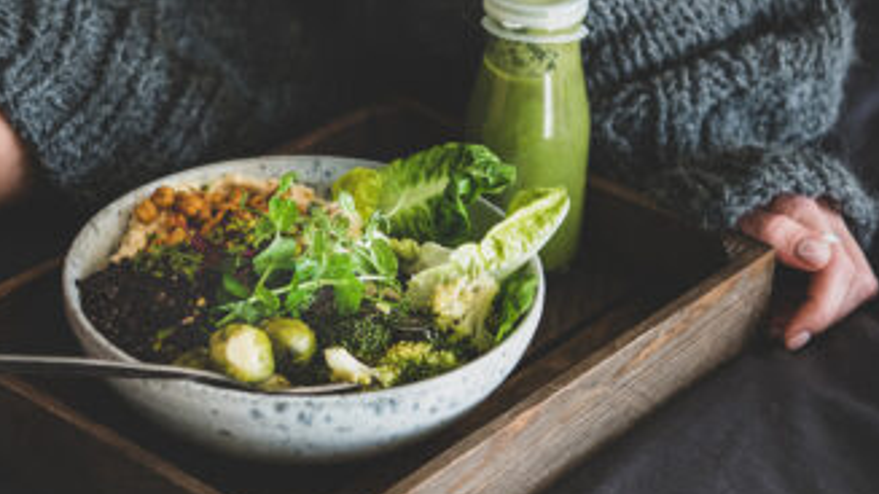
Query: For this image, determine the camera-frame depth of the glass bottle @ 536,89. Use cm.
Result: 93.3 centimetres
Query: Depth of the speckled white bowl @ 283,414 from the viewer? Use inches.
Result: 31.6 inches
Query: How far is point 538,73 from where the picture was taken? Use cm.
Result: 93.0 centimetres
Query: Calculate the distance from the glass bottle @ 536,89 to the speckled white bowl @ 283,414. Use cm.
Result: 22.8 centimetres
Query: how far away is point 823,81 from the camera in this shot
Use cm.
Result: 101.4 centimetres
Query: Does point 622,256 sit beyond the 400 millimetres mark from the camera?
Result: yes
